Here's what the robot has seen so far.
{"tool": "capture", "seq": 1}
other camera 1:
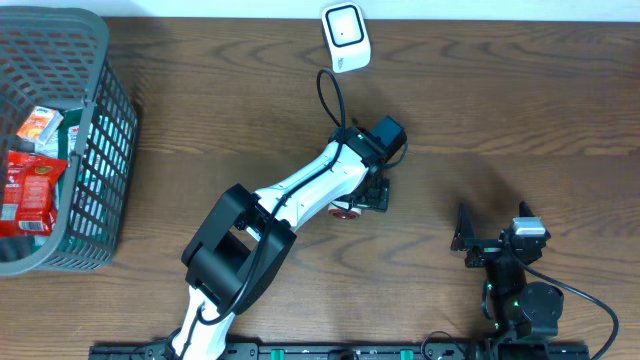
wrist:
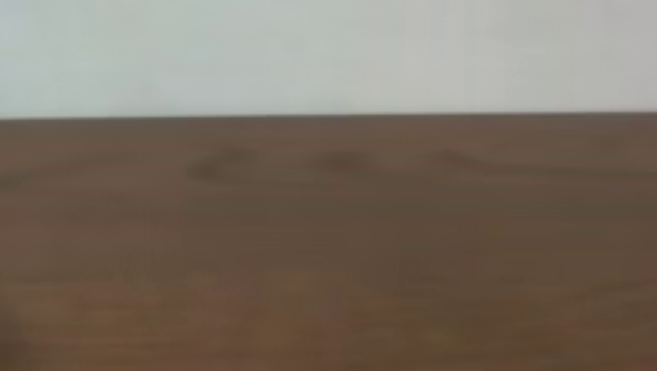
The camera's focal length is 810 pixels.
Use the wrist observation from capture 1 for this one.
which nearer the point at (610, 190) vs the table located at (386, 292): The table located at (386, 292)
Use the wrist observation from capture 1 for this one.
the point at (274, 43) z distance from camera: 59.9cm
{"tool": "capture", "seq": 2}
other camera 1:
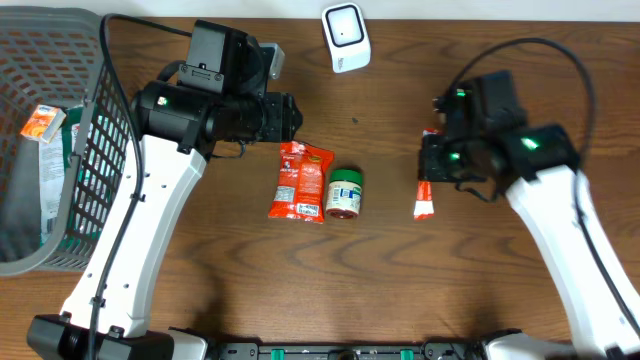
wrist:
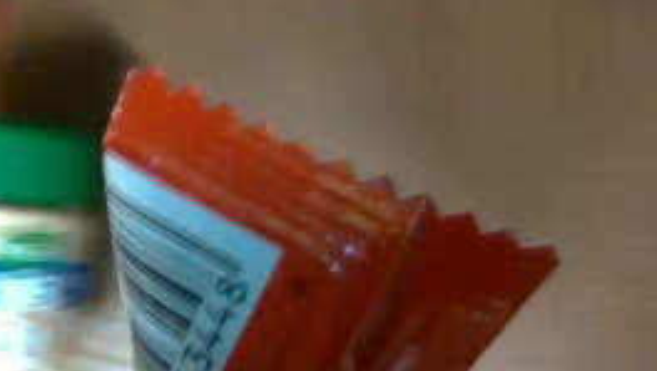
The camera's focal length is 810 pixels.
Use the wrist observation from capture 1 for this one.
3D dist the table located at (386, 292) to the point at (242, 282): 7.4cm
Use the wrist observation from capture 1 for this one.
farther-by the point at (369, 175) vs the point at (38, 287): 13.6cm
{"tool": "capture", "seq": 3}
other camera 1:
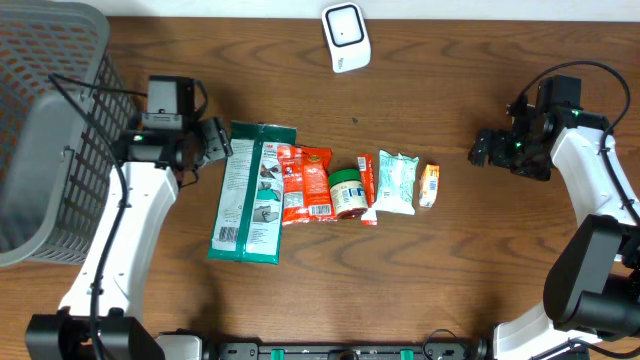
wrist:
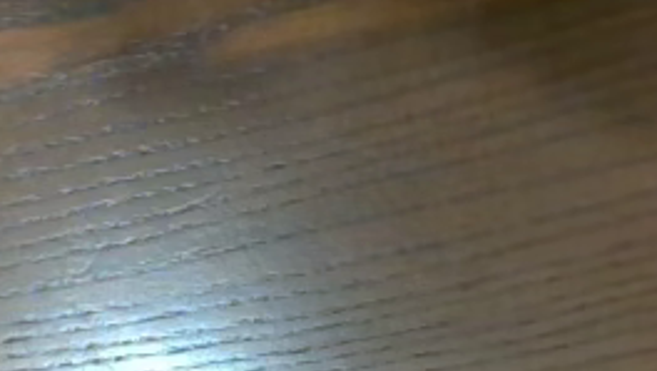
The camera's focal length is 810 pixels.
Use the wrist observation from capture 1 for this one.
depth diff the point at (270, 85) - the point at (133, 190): 11.0cm
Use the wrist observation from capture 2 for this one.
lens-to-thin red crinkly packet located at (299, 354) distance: 6.7cm
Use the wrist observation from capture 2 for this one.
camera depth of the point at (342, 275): 6.6cm
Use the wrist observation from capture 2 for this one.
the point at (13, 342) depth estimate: 24.7cm
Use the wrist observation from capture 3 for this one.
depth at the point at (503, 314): 16.5cm
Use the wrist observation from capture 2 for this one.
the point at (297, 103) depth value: 29.3cm
